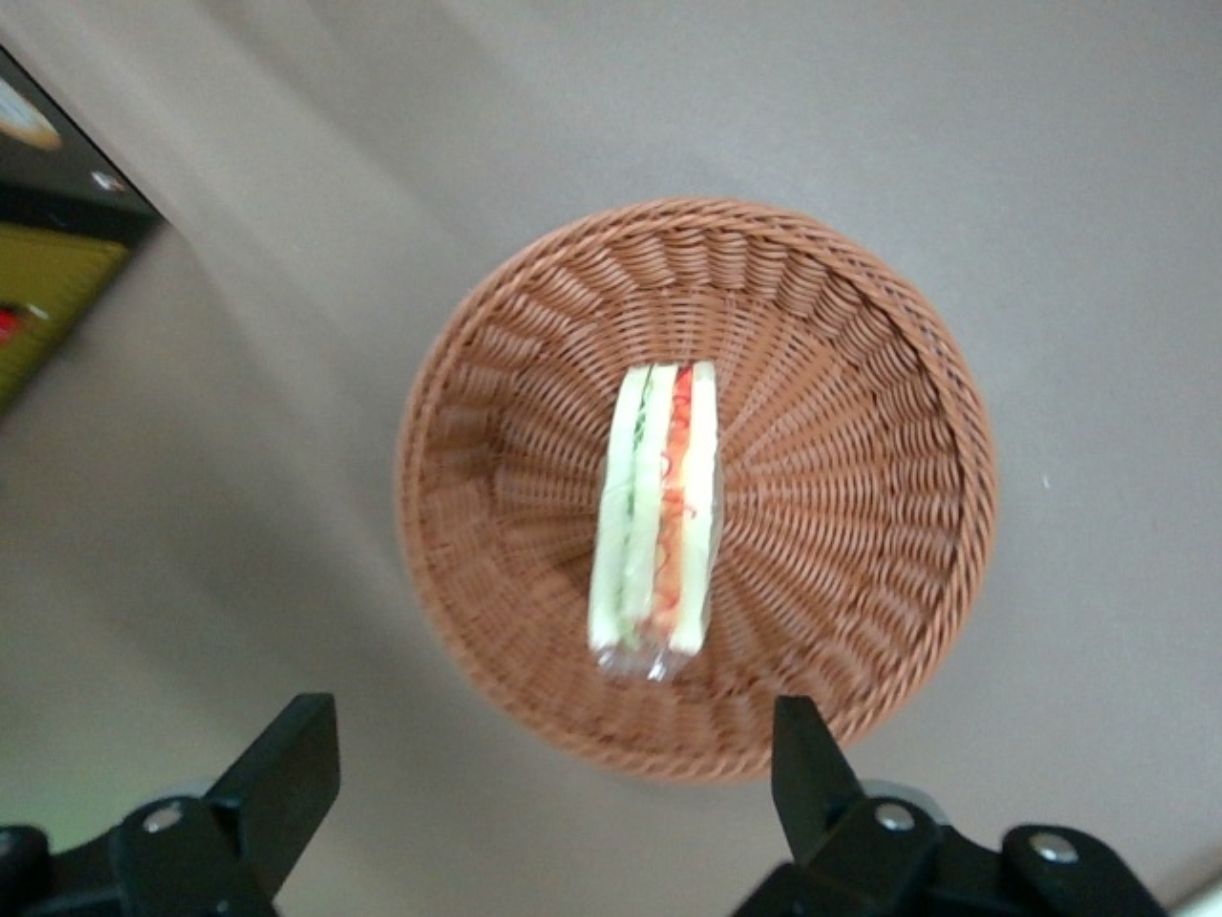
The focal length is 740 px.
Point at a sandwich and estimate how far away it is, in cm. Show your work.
Location: (655, 520)
Endpoints: (598, 512), (717, 525)
Apparent size = sqrt((717 - 598)^2 + (525 - 512)^2) = 120 px
Real size: about 5.3 cm
Depth = focal length * real size / apparent size = 740 * 5.3 / 120 = 32.7 cm
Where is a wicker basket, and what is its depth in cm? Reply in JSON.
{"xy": [869, 497], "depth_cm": 39.2}
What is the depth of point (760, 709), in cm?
39.4
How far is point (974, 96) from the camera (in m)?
0.363
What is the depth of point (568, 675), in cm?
40.8
